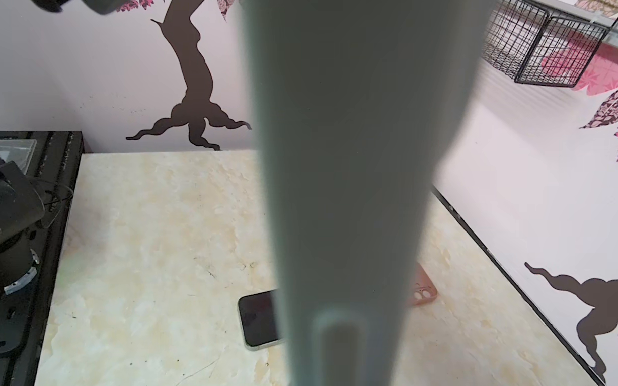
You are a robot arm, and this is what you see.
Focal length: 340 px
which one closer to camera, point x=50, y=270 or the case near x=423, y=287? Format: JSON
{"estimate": "point x=50, y=270"}

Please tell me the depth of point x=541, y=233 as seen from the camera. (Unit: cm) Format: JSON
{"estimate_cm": 60.9}

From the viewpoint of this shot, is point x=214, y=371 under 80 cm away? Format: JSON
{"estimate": true}

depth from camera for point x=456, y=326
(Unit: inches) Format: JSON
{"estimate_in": 20.8}

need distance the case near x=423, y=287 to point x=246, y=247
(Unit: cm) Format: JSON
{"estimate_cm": 30.3}

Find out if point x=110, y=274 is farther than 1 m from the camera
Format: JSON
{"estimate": false}

